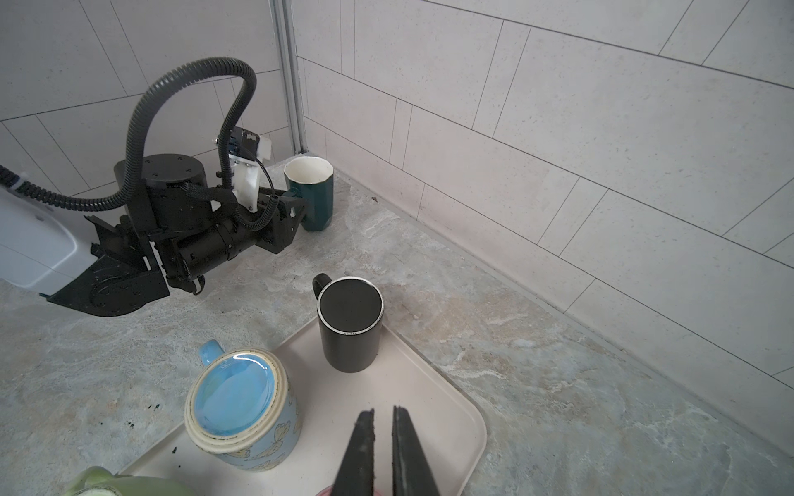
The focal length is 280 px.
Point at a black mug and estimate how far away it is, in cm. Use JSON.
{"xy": [348, 296], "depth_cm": 34.2}
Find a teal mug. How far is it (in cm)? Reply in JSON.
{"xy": [307, 171], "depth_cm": 52.2}
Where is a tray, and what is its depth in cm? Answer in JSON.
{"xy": [401, 381], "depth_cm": 37.7}
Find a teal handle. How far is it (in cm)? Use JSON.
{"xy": [211, 350], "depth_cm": 28.2}
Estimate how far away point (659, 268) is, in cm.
38.0
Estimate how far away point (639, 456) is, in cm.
34.7
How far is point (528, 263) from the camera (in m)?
0.507
